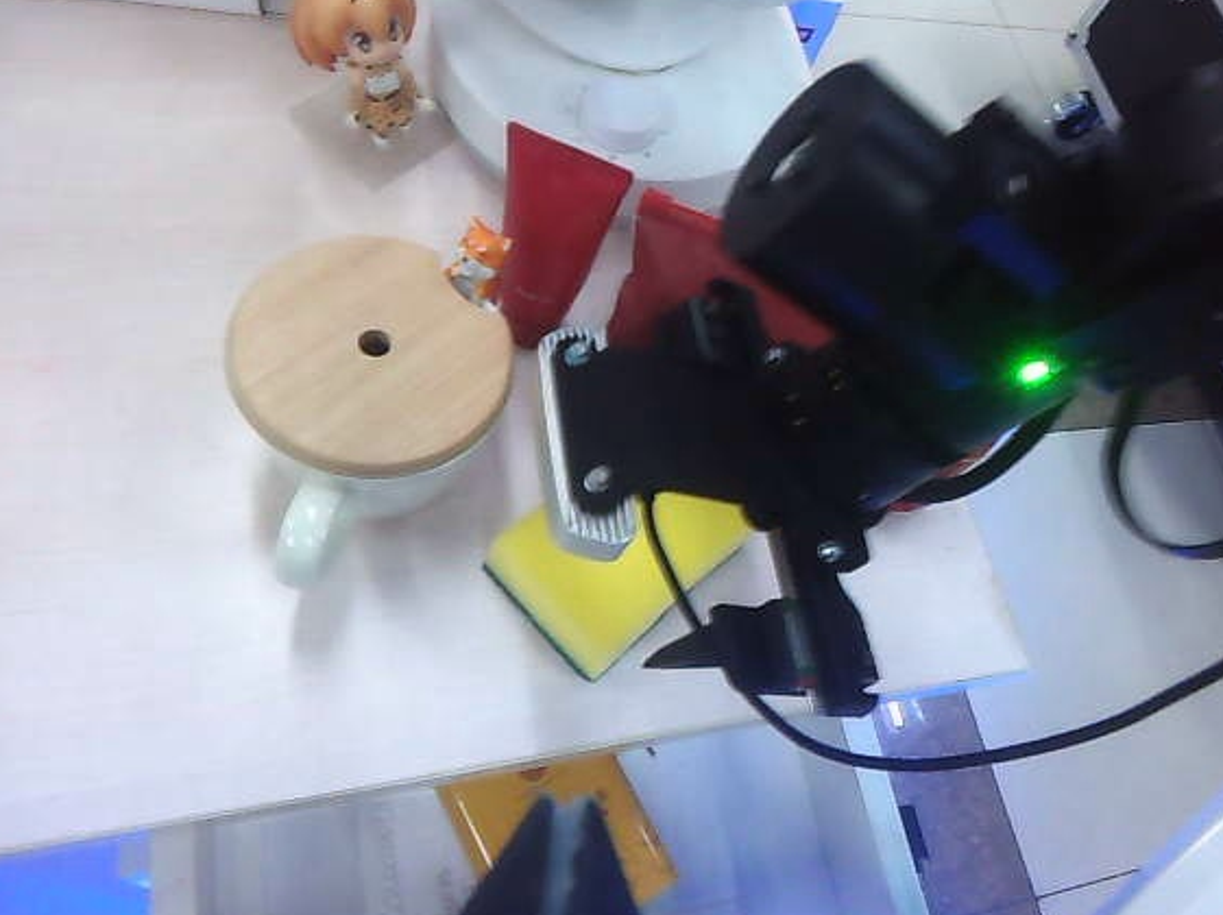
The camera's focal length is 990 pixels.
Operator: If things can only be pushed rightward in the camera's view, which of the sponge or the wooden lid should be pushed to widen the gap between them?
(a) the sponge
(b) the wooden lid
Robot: (a) the sponge
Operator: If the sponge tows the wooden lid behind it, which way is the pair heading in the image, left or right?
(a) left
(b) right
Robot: (b) right
